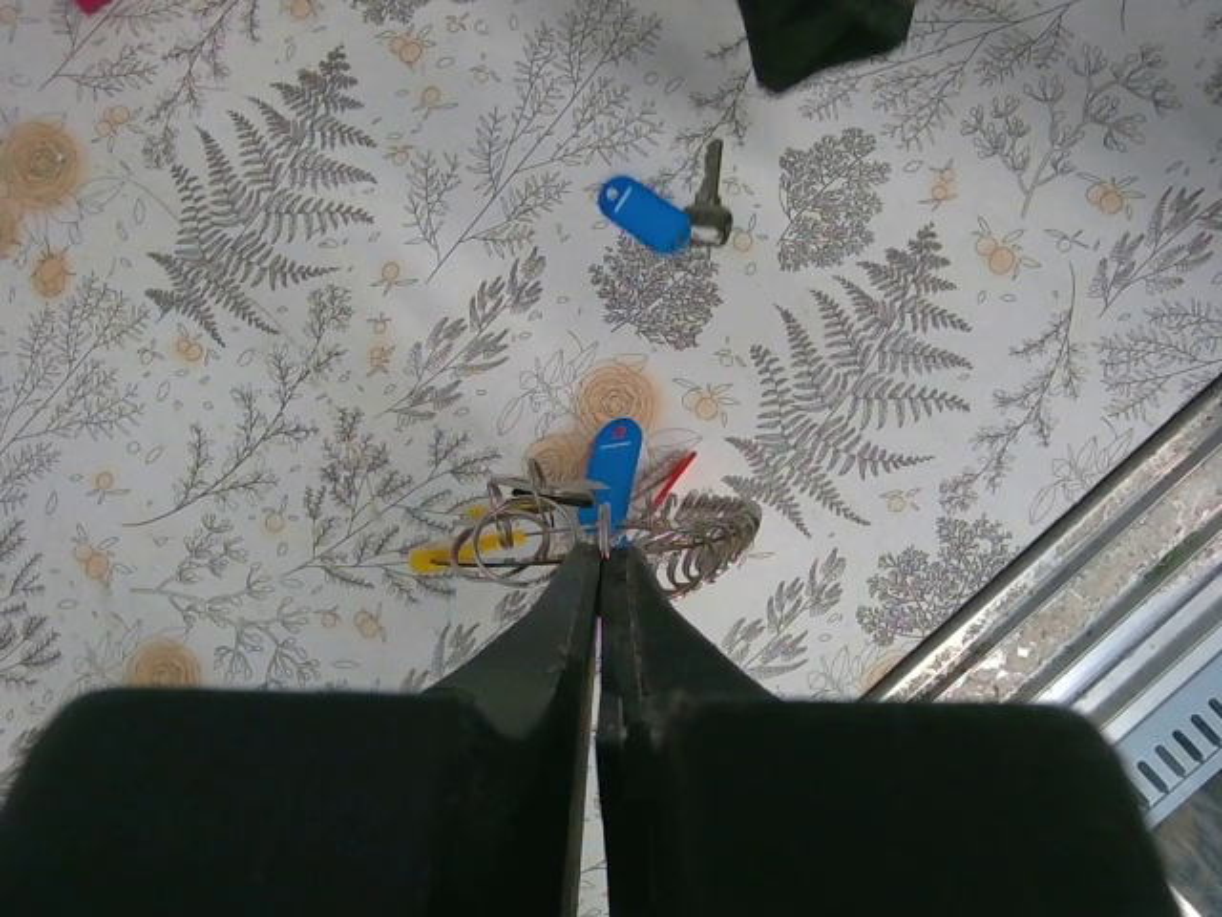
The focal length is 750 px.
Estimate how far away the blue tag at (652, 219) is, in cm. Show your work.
True size ≈ 5.0 cm
Opposite edges: (602, 186), (687, 243)
Size in the image = √((687 - 602)² + (243 - 186)²) = 102 px
Depth = focal length × true size / size in the image = 750 × 5.0 / 102 = 36.8 cm
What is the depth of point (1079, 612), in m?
0.34
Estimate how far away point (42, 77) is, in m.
0.37
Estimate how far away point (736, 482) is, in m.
0.35
